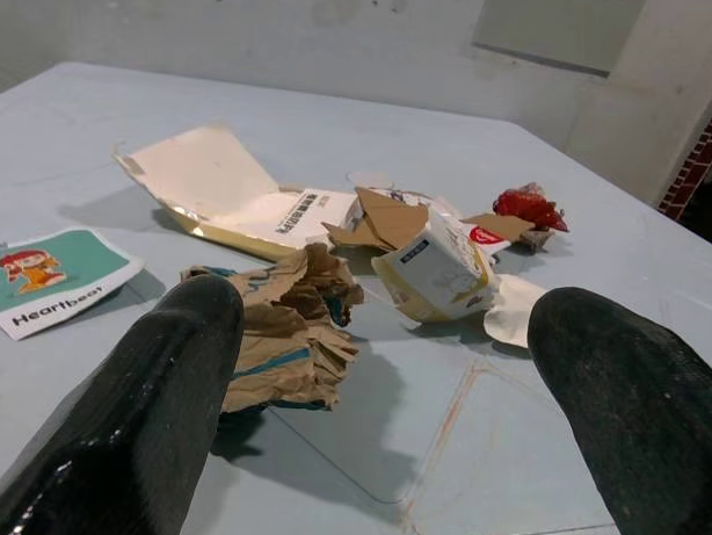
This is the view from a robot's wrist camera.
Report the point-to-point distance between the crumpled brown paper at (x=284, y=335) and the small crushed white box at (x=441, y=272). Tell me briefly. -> roughly 11.1 centimetres
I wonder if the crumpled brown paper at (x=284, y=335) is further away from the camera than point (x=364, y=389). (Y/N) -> N.
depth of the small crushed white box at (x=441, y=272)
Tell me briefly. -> About 24.0 centimetres from the camera.
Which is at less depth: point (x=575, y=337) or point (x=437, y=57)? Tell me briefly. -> It's point (x=575, y=337).
